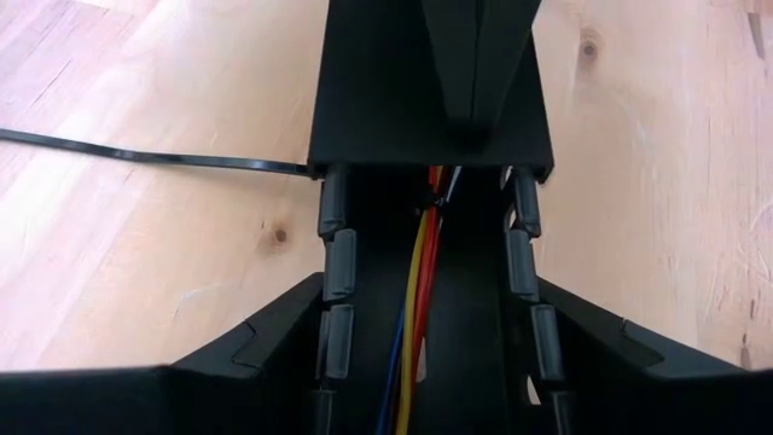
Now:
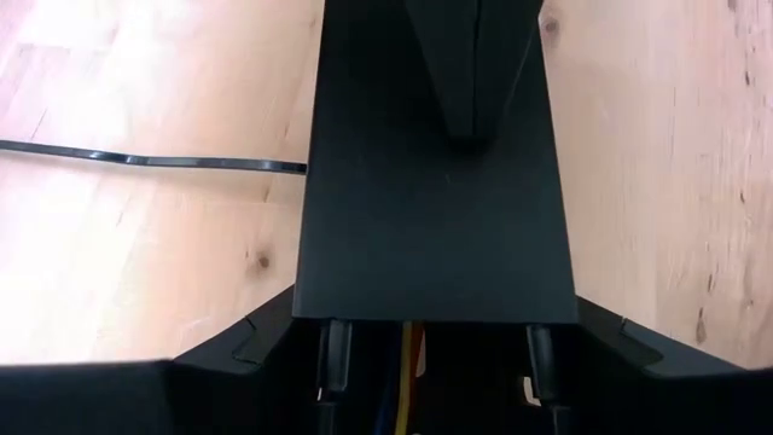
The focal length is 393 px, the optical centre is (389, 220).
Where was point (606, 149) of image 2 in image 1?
[643, 166]
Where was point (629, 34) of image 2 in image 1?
[666, 64]
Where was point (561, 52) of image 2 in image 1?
[598, 73]
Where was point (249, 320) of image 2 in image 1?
on the gripper
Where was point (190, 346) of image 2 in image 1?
[186, 316]
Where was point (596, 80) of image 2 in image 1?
[633, 101]
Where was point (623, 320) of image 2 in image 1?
on the gripper
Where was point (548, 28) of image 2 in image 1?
[587, 51]
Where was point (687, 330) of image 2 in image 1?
[731, 355]
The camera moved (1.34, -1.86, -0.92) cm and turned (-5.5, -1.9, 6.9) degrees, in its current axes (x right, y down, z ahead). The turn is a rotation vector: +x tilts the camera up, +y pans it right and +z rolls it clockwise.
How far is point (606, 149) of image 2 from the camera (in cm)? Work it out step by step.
In image 1: (643, 166)
Lens distortion: small
Corrected for the turn = (643, 166) rotated by (5.5, 1.9, -6.9) degrees = (657, 93)
Parallax in y = 93 - 149 = -56 px
Pixels from centre = 93 - 220 = -127 px
Depth = (focal length · move down - pixels from centre · move ahead) / parallax = (393 · (-1.86) - (-127) · (-0.92)) / (-56) = (-730.98 - 116.84) / (-56) = -847.82 / (-56) = 15.1 cm
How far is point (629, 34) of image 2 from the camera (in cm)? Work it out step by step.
In image 1: (666, 64)
Lens distortion: small
Corrected for the turn = (666, 64) rotated by (5.5, 1.9, -6.9) degrees = (676, -22)
Parallax in y = -22 - 34 = -56 px
Pixels from centre = -22 - 220 = -242 px
Depth = (focal length · move down - pixels from centre · move ahead) / parallax = (393 · (-1.86) - (-242) · (-0.92)) / (-56) = (-730.98 - 222.64) / (-56) = -953.62 / (-56) = 17.0 cm
